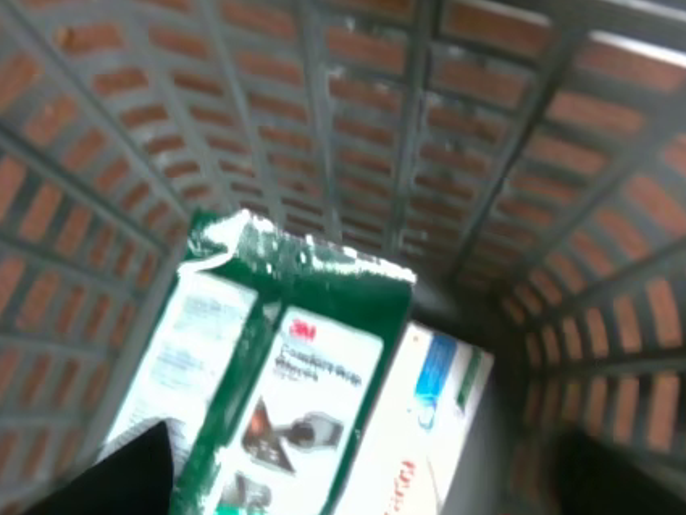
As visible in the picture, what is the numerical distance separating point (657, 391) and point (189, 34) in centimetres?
20.0

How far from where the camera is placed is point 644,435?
17.6 centimetres

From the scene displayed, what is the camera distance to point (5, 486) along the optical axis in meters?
0.255

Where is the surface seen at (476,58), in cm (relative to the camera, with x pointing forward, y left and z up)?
(14.4, -3.7, 5.5)

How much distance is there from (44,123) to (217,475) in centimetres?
19.6

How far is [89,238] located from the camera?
0.851ft

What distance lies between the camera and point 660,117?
0.138m

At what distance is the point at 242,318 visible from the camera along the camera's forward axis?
1.010 feet

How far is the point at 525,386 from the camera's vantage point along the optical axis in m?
0.286

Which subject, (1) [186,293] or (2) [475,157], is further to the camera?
(1) [186,293]

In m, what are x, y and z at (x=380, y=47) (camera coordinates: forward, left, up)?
(0.154, -0.011, 0.061)

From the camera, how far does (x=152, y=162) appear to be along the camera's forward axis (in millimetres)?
270

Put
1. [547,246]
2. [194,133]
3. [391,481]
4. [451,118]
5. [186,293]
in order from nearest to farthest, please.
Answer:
[451,118]
[547,246]
[194,133]
[391,481]
[186,293]

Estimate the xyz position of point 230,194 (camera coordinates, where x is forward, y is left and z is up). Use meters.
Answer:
(0.306, 0.065, 0.036)

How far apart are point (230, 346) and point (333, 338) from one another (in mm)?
60

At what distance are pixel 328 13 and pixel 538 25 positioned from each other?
0.058m

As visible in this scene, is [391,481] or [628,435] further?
[391,481]

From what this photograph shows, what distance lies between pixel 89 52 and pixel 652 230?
0.210 meters

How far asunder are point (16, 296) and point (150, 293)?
9.1 centimetres

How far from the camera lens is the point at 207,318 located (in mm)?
310

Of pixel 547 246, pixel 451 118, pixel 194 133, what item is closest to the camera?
pixel 451 118

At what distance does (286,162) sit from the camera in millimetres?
241
